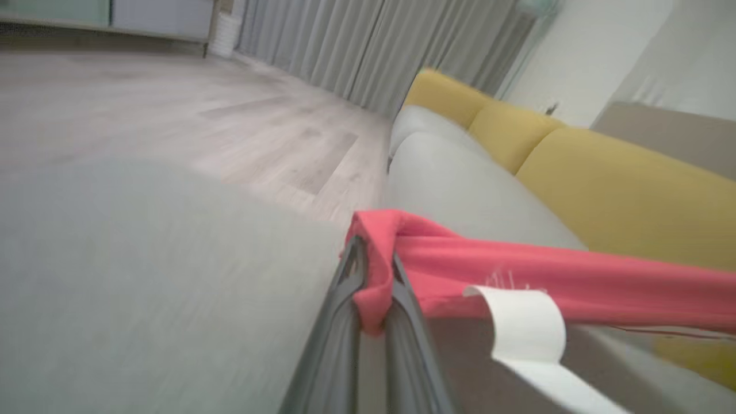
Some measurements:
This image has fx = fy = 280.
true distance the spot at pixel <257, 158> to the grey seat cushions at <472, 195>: 0.92 m.
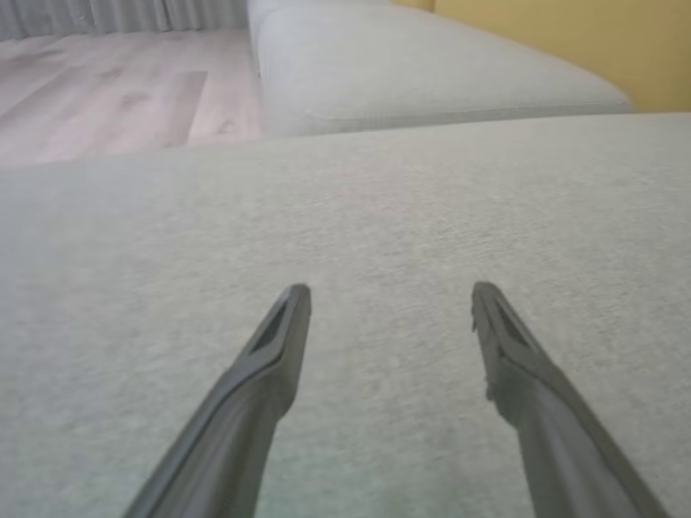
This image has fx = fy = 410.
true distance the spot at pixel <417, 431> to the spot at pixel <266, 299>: 0.08 m.
